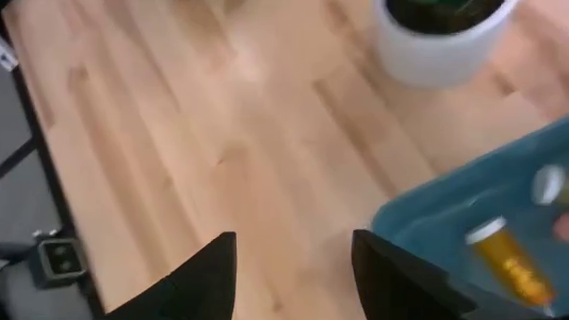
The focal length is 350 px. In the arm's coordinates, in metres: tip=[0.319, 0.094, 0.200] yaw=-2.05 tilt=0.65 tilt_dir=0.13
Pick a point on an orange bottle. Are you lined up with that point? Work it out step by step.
Orange bottle: at (506, 261)
Spot straight below the gripper: (377, 246)
Offset right in the picture ≈ 0.091 m
Offset up in the picture ≈ -0.010 m
Picture right, in the arm's axes = (cos(yaw), sin(yaw)) = (cos(-2.05), sin(-2.05)) = (-0.461, -0.887)
Picture up, in the arm's axes = (-sin(yaw), cos(yaw)) = (0.887, -0.461)
Move = offset right · picture right + offset up · picture up = 0.091 · (-0.461, -0.887) + (-0.010) · (0.887, -0.461) = (-0.051, -0.076) m
Goal = tip + move = (0.319, 0.094) + (-0.051, -0.076) = (0.268, 0.018) m
Length of the move = √((-0.051)² + (-0.076)²) = 0.092 m
Lined up (within 0.02 m)? 0.092 ≥ 0.02, so no
